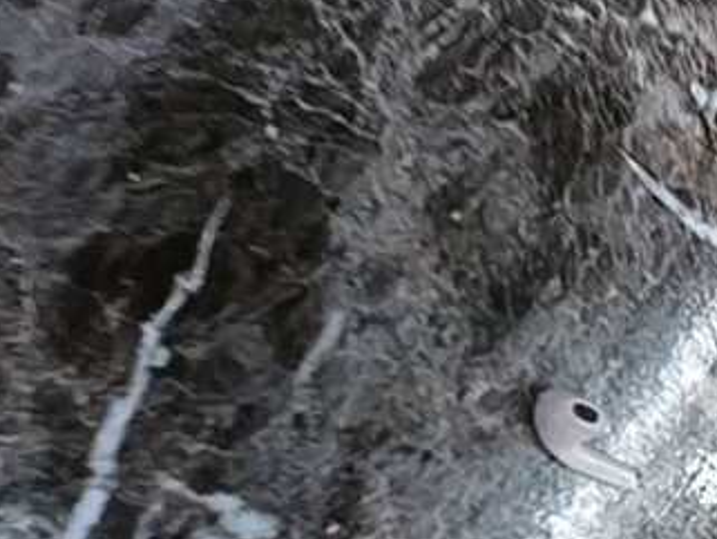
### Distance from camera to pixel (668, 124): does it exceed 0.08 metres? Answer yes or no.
Yes.

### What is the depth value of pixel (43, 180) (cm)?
16.4

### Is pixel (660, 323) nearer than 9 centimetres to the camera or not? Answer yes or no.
No.

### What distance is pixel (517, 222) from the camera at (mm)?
175

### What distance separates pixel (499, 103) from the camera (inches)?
7.0

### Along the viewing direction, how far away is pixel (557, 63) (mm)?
182

